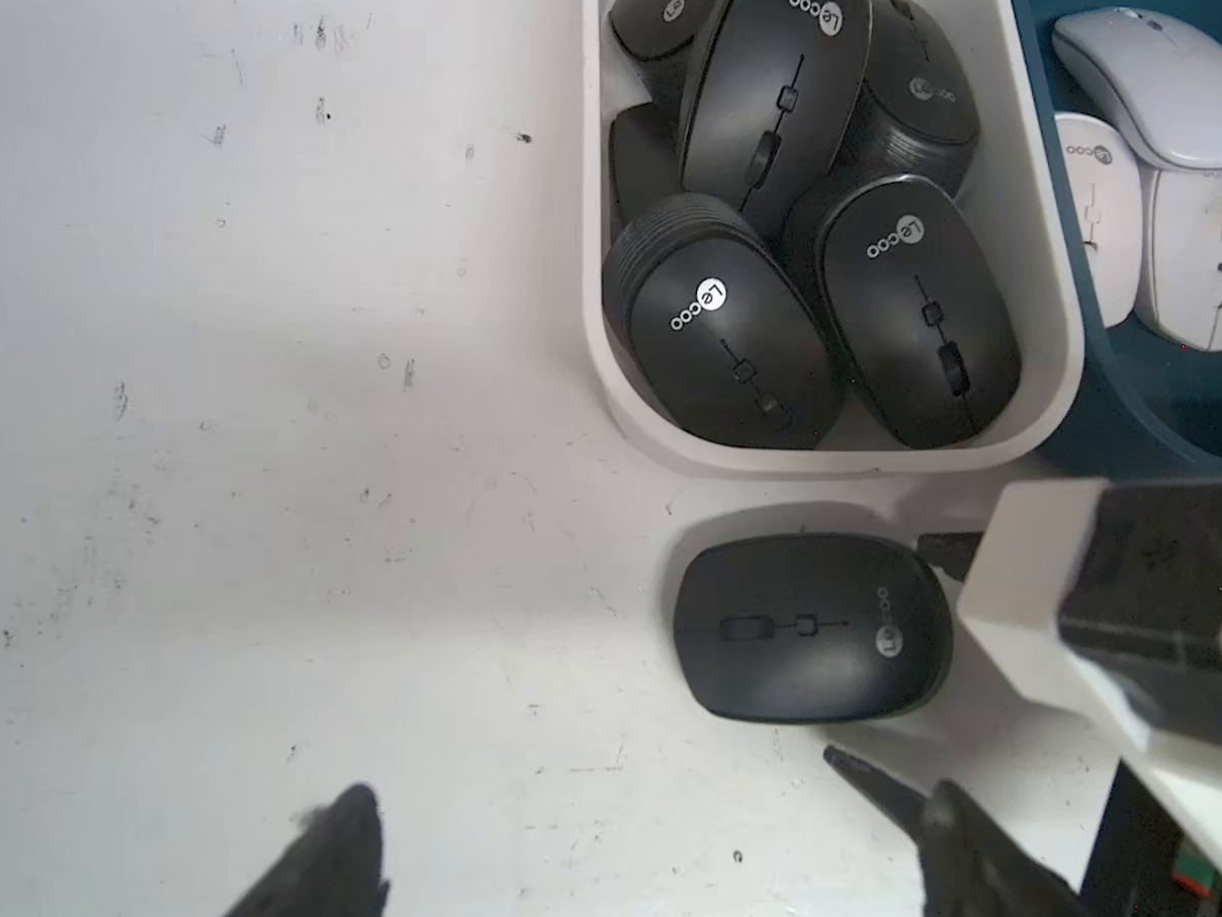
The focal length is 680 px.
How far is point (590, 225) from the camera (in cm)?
21.0
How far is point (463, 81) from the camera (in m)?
0.30
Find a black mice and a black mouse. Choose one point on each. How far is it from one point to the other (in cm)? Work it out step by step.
Black mice: at (809, 621), depth ≈ 22.8 cm
Black mouse: at (884, 258), depth ≈ 22.3 cm
Difference in the image plane ≈ 11.5 cm
Depth difference = 22.8 − 22.3 = 0.5 cm
Straight-line distance = √(difference in the image plane² + depth difference²) = √(11.5² + 0.5²) = 11.5 cm
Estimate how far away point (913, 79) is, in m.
0.25
